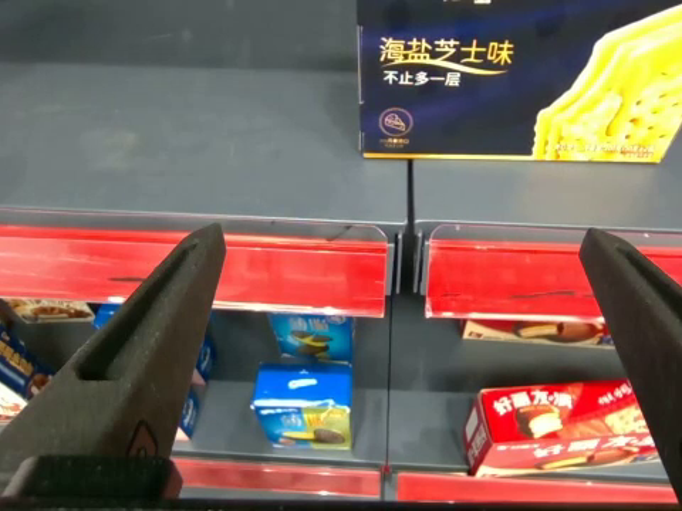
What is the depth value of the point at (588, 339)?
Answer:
59.6 cm
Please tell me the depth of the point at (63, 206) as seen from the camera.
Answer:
24.6 cm
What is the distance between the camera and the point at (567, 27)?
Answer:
19.5 cm
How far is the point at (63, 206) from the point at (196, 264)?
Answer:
18.0 cm
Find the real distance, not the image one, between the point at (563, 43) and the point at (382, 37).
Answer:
8.1 cm
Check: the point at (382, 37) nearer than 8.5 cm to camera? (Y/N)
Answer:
N
